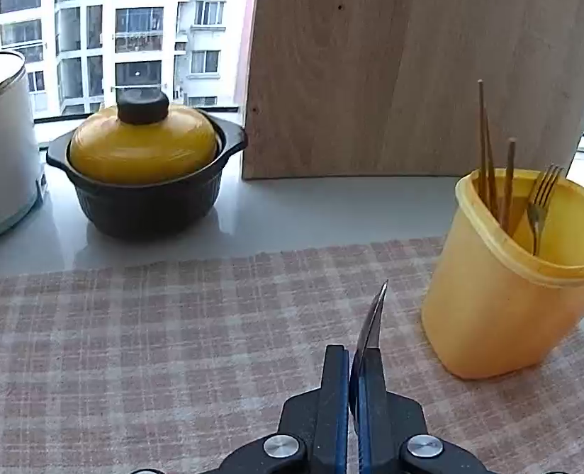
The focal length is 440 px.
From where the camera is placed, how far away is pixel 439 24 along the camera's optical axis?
1.480ft

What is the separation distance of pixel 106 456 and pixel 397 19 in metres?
0.496

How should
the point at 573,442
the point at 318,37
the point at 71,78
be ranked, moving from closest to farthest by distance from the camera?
the point at 573,442 < the point at 318,37 < the point at 71,78

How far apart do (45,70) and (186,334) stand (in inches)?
16.33

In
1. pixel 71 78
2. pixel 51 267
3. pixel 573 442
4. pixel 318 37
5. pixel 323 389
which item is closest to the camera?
pixel 323 389

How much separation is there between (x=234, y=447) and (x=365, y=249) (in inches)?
9.45

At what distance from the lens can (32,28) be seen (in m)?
0.441

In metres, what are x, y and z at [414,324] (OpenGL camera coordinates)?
(0.106, -0.077, -0.367)

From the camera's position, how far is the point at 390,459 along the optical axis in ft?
0.238

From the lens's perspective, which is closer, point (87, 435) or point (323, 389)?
point (323, 389)

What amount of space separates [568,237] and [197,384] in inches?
13.07

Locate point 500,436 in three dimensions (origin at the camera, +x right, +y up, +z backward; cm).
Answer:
(15.8, -15.6, -28.5)

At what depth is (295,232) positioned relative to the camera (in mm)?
448

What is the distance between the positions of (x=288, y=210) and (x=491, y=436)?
0.306 m

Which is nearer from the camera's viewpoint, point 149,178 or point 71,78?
point 149,178

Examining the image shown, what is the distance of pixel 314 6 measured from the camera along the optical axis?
0.412 metres

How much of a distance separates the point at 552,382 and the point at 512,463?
0.100 m

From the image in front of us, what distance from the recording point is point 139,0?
46.8cm

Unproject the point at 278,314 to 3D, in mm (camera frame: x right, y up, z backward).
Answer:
(-12, -65, -361)

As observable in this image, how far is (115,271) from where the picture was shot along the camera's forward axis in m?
0.374

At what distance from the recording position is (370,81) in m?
0.476

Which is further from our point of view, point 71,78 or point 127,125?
point 71,78

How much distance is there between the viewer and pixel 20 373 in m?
0.279
